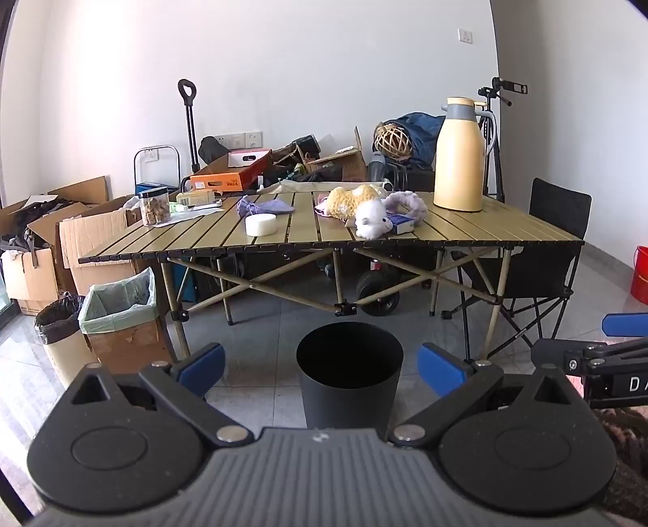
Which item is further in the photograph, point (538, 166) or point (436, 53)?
point (538, 166)

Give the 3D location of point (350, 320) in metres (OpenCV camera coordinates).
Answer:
(0.109, 0.192, 1.173)

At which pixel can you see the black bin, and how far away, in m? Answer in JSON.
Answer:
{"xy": [350, 375], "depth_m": 0.730}

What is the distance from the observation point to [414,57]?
130.2cm

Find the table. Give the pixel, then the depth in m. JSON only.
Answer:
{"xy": [506, 233], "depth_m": 0.570}

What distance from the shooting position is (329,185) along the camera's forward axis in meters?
1.039

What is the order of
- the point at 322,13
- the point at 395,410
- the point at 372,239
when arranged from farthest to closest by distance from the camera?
the point at 322,13 → the point at 395,410 → the point at 372,239

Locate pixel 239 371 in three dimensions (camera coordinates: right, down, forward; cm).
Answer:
(-27.0, 32.4, 91.8)

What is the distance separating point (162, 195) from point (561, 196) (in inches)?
47.86

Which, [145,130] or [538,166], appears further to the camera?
[538,166]

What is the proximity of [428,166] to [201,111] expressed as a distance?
1199 mm

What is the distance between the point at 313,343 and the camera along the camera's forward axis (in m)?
0.653

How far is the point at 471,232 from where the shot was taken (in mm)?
571

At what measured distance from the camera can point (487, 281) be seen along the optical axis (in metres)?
0.727

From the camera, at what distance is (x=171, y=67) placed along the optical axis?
122.4 cm

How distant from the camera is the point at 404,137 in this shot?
1.318m

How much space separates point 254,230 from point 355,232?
7.53 inches

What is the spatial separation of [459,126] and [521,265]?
565 millimetres

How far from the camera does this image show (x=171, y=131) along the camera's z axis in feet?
4.495
